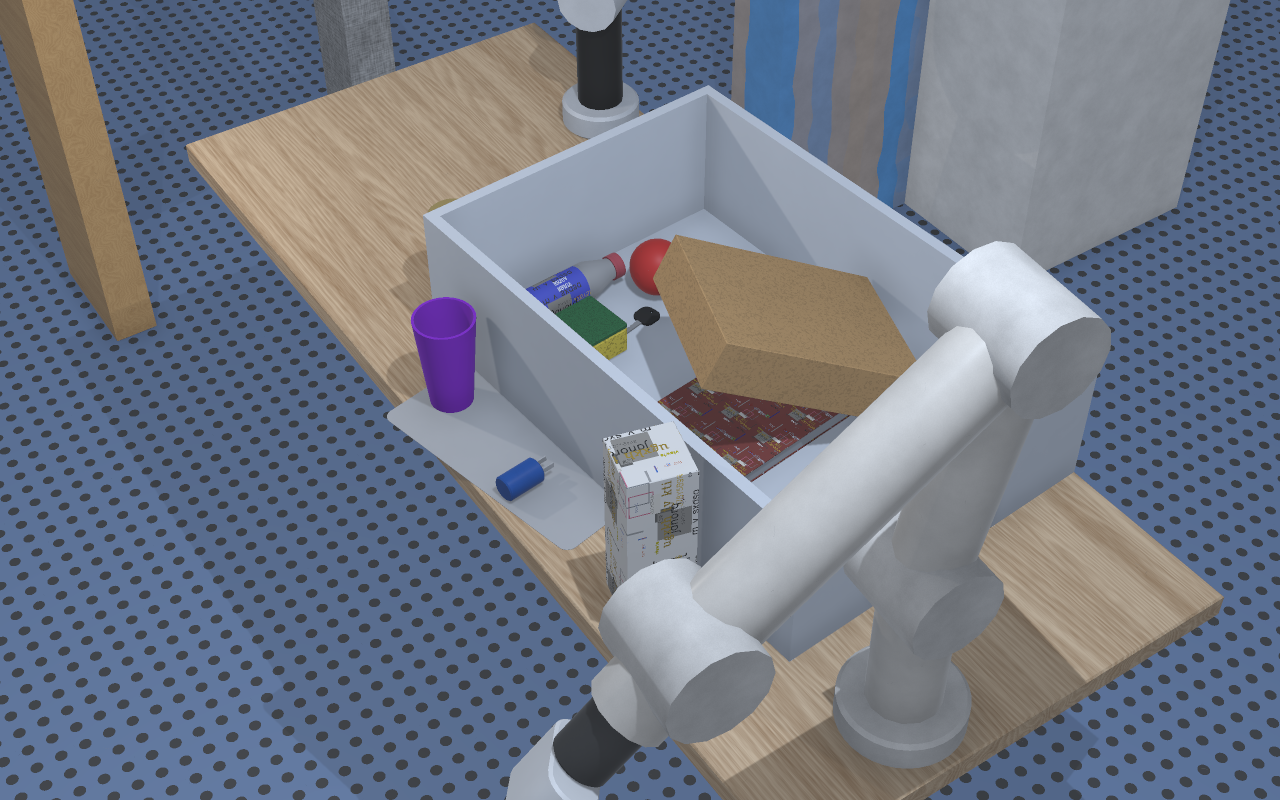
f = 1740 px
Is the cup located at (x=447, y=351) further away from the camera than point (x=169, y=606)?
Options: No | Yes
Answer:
No
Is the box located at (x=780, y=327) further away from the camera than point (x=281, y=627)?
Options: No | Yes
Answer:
No
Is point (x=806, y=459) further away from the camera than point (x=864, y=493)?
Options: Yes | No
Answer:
Yes
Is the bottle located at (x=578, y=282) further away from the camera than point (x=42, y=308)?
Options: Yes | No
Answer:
No
